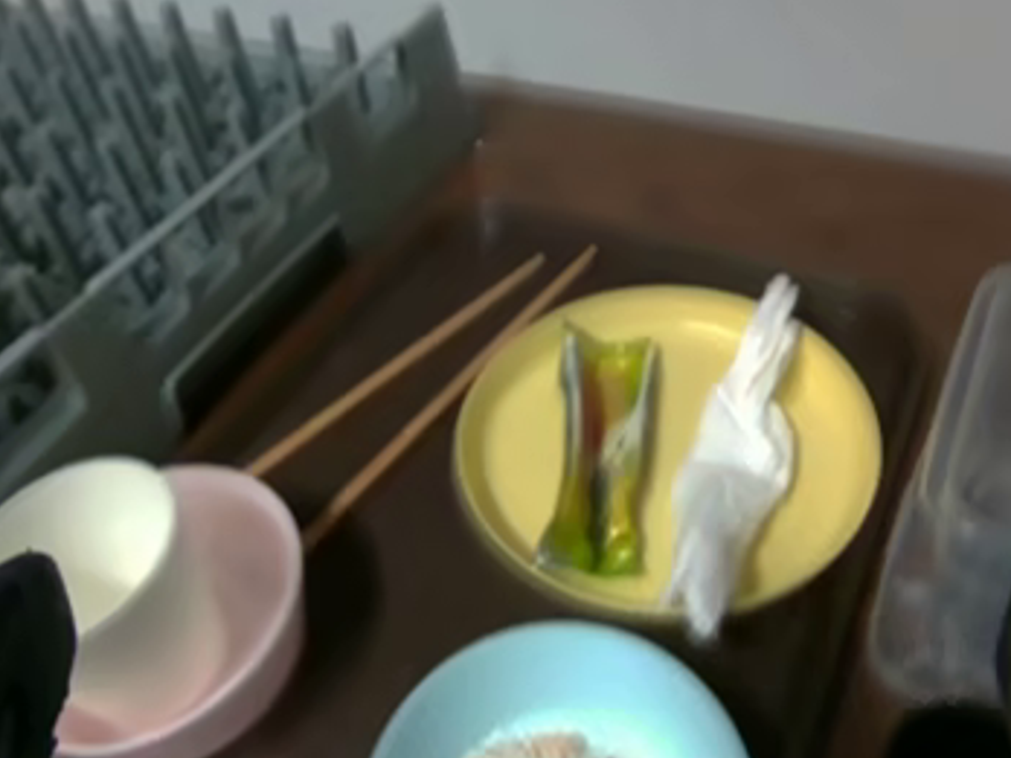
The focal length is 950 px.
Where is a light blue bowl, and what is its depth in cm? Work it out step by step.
Pixel: (553, 675)
Edges: (390, 723), (730, 723)
Span in pixels = 730 - 390 = 340 px
True span ~ 10.9 cm
Distance from the camera = focal length * true span / span in pixels = 950 * 10.9 / 340 = 30.5 cm
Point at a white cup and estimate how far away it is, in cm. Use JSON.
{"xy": [97, 515], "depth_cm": 34.6}
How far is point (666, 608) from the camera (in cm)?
35.2
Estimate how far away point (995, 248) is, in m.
0.513
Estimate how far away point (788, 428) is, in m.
0.419
